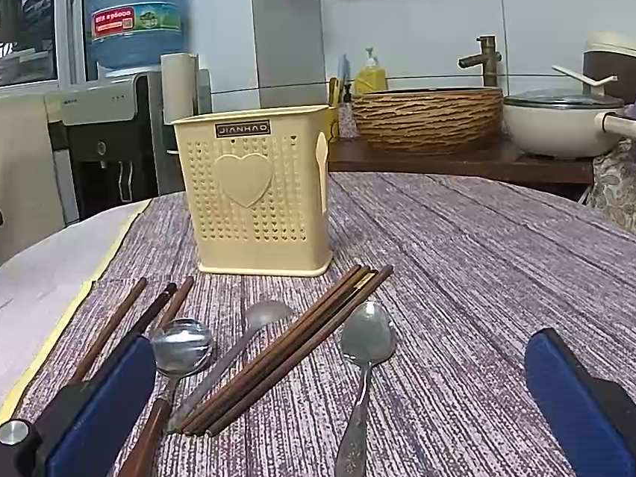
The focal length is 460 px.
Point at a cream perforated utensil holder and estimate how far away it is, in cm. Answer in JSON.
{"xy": [255, 169], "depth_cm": 40.7}
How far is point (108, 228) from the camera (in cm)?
60.6
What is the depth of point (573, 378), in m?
0.082
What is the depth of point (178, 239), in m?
0.551
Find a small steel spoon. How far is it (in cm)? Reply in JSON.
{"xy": [367, 334], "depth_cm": 29.6}
